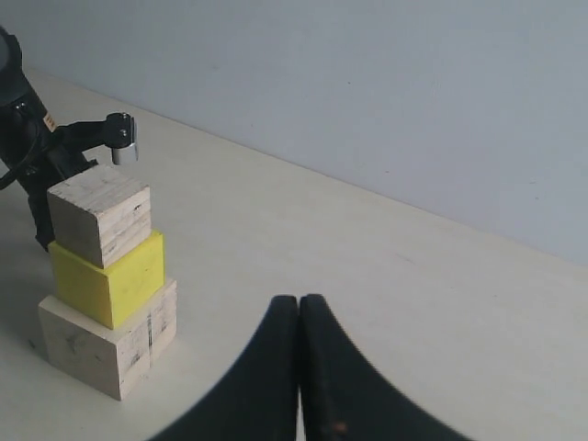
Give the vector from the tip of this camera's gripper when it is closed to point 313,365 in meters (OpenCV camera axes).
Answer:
(0.002, -0.003, -0.036)

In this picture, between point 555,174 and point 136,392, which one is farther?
point 555,174

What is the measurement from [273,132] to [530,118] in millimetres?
386

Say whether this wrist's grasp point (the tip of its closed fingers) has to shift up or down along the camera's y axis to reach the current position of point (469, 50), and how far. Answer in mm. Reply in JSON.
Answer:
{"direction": "up", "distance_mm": 229}

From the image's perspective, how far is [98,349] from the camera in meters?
0.368

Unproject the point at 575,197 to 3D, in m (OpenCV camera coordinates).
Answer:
(0.388, -0.005, 0.628)

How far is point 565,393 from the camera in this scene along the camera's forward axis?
0.481 metres

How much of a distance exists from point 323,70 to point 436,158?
215 millimetres

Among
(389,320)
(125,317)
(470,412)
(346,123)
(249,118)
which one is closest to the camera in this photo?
(125,317)

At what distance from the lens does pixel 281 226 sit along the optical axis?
635mm

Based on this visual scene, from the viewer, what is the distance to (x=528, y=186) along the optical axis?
646mm

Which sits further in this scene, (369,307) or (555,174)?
(555,174)

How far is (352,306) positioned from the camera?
0.533 meters

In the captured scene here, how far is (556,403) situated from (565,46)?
1.328ft

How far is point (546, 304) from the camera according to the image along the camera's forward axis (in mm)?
595

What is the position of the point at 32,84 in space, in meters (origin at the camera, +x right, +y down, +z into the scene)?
(-0.492, -0.222, 0.865)

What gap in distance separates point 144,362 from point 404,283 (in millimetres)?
327

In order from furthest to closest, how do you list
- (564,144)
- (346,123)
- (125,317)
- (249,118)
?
(249,118) → (346,123) → (564,144) → (125,317)

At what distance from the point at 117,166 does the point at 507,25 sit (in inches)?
22.32

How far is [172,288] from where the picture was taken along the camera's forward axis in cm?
41.5

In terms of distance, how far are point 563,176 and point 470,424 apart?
0.367 m

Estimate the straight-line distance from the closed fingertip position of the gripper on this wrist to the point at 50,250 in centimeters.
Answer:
29.1

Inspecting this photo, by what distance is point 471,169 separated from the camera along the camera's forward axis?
2.186 feet

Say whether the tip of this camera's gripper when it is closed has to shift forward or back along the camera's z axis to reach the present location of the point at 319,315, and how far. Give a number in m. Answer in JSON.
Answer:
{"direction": "back", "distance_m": 0.018}

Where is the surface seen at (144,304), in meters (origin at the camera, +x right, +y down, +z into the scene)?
(-0.126, 0.088, 0.388)

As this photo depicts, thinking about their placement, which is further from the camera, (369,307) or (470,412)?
(369,307)

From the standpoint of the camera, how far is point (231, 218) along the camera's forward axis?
631 mm
